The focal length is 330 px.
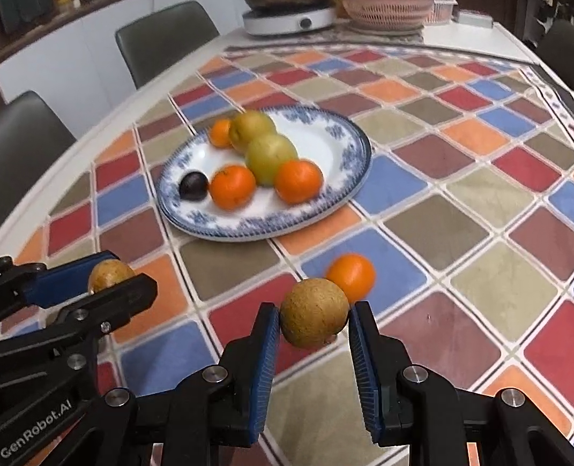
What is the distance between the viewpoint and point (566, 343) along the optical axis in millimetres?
157

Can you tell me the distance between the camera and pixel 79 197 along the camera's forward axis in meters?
0.363

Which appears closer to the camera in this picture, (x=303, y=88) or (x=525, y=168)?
(x=525, y=168)

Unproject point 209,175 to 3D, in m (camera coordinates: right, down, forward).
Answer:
(-0.081, -0.059, 0.335)

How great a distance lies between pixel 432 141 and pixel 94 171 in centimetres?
43.8

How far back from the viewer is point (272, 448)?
158 mm

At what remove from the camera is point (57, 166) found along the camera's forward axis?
445mm

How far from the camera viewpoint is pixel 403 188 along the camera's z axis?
0.926 ft

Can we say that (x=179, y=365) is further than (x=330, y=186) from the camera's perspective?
No

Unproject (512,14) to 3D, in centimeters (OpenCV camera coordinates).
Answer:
(147.8, -147.3, 146.4)

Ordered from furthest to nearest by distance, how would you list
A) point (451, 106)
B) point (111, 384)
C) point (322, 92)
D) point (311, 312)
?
point (322, 92) → point (451, 106) → point (111, 384) → point (311, 312)

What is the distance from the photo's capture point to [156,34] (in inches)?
31.64

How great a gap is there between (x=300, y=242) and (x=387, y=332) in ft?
0.323

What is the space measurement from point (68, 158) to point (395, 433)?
1.902ft

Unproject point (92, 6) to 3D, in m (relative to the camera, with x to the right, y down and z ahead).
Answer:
(-0.726, -0.801, 0.831)

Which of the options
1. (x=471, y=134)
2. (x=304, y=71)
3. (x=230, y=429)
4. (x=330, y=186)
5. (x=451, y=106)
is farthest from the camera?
(x=304, y=71)

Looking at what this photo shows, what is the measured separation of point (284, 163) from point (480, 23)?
918 millimetres

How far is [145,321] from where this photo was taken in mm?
229

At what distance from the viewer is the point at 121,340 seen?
0.720 feet

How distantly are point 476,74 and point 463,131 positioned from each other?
229 mm

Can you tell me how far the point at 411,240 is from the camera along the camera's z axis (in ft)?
0.797

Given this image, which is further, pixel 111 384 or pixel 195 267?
pixel 195 267

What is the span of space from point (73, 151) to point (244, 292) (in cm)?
44.9
